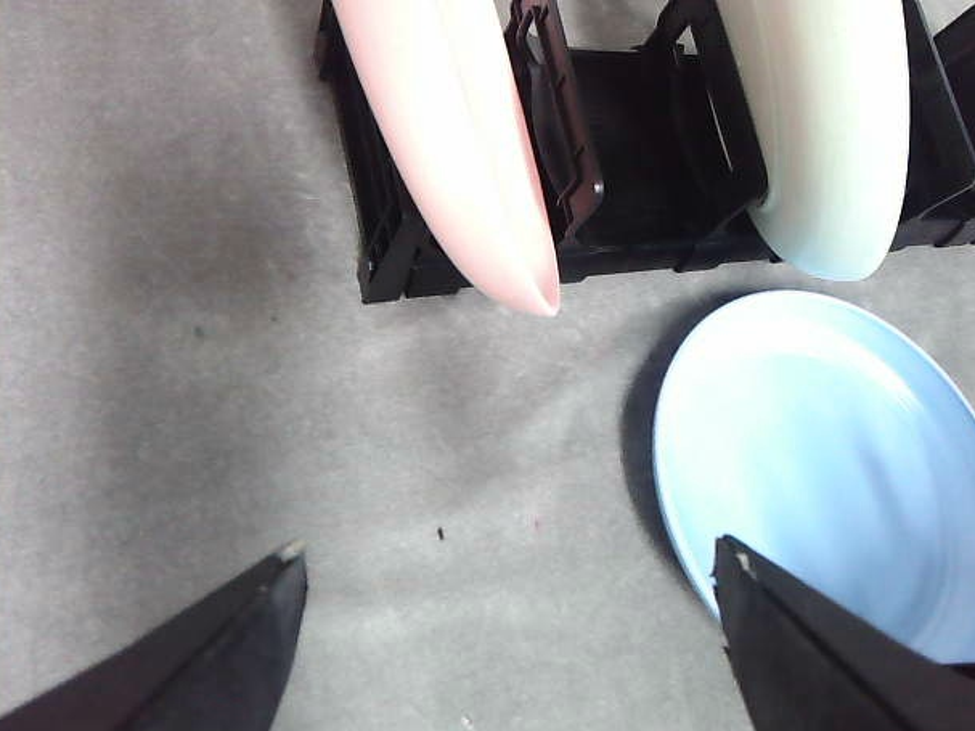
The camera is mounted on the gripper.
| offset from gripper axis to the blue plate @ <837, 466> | Right by 16.6 centimeters; down by 9.9 centimeters. |
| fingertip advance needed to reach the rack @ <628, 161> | 27.4 centimeters. |
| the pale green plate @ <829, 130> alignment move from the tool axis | Right by 10.1 centimeters; up by 6.5 centimeters. |
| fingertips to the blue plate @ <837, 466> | 30.1 centimeters. |
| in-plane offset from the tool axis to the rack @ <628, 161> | Right by 5.7 centimeters; up by 4.9 centimeters. |
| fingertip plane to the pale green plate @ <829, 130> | 14.4 centimeters. |
